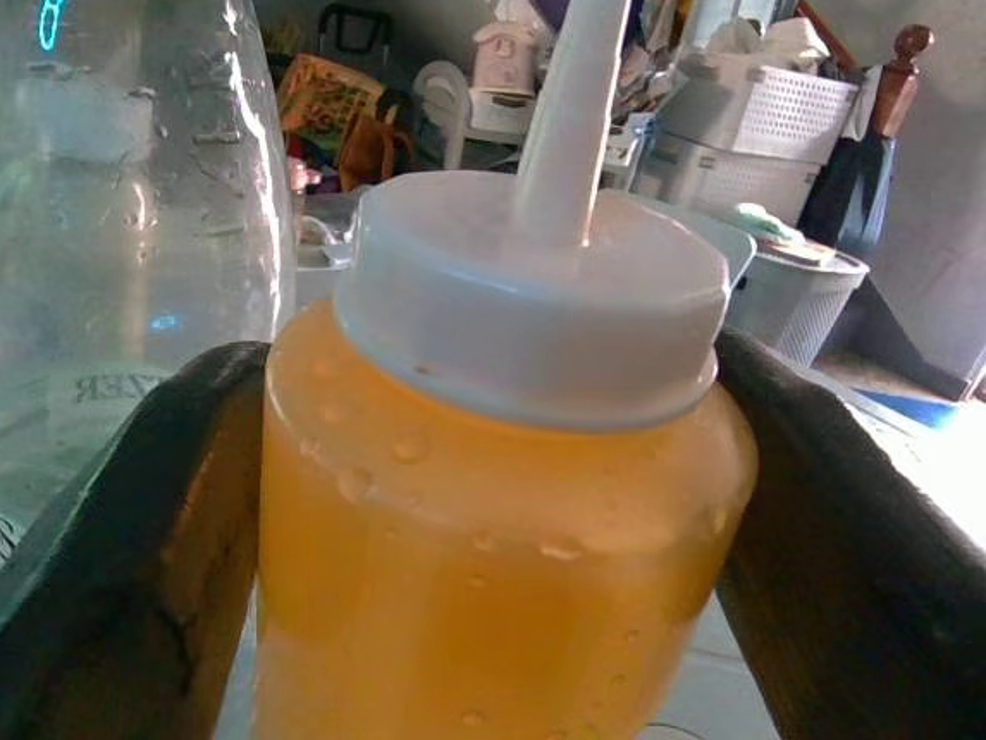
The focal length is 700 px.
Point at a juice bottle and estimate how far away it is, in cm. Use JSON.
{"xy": [510, 456], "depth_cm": 5.9}
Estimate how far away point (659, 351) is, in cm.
6.0
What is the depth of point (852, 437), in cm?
6.6
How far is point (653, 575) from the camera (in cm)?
6.1
